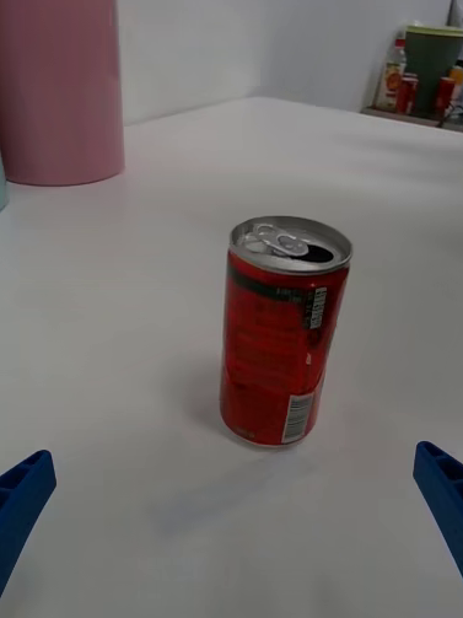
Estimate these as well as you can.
How much is the distance from pixel (130, 70) to pixel (84, 313)?
1) 141 cm
2) 55 cm
3) 34 cm
4) 88 cm
=> 2
How far away does pixel (84, 313) sit from the point where this was shot?
1) 33 cm
2) 18 cm
3) 61 cm
=> 1
In this picture, how far from the camera is pixel (119, 428)?
1) 39 cm
2) 15 cm
3) 25 cm
=> 3
Which object lies further away from the lens, pixel (330, 41) or pixel (138, 398)?
1) pixel (138, 398)
2) pixel (330, 41)
=> 2
Please compute the straight-line distance between pixel (119, 428) and pixel (138, 398).
1) 4 cm
2) 2 cm
=> 2
Would pixel (181, 302) be farther from the viewpoint than pixel (130, 70)?
1) No
2) Yes
=> 1
How far is it from pixel (181, 302) over to pixel (330, 41)?
1) 75 cm
2) 114 cm
=> 2
